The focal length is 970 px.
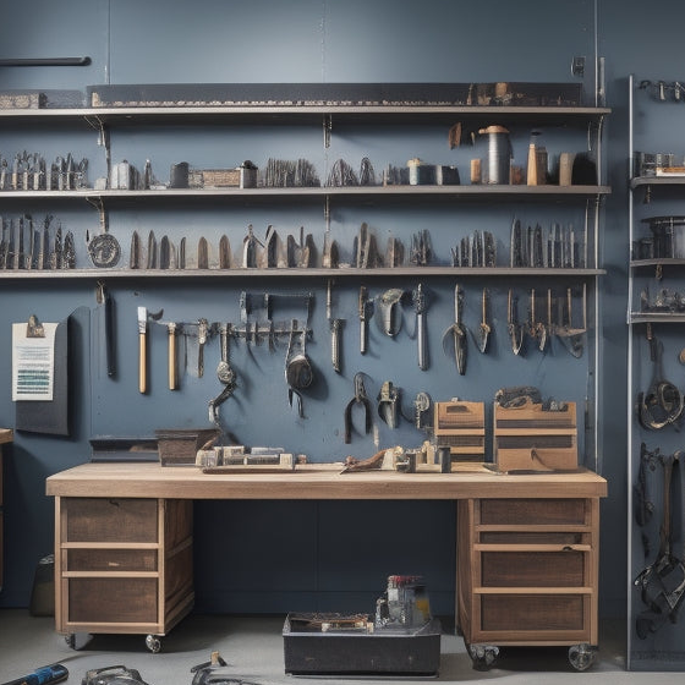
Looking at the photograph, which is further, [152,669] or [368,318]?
[368,318]

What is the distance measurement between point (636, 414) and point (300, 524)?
6.16 feet

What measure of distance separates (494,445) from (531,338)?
2.27ft

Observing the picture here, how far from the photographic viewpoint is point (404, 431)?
17.5 ft

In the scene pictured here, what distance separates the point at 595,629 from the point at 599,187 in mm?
2218

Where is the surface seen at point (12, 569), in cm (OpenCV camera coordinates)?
(-186, 128, 536)

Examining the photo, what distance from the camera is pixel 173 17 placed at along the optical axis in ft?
17.7

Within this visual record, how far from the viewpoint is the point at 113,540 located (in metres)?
4.50

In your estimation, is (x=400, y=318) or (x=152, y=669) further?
(x=400, y=318)

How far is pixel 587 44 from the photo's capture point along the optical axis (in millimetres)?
5430

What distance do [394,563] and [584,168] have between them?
7.69 feet

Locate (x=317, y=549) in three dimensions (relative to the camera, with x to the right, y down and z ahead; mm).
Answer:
(-139, 1151, 5345)

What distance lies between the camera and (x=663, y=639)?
4.70 meters

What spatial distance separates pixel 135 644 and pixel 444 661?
151 centimetres

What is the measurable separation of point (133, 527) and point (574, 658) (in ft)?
6.94

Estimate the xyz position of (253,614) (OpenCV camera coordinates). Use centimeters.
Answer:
(-49, 151, 530)

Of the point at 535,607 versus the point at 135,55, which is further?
the point at 135,55

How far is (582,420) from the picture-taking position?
5346 mm

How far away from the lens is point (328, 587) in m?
5.34

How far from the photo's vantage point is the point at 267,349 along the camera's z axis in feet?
17.6

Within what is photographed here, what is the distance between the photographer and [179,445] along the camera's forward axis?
4933 millimetres
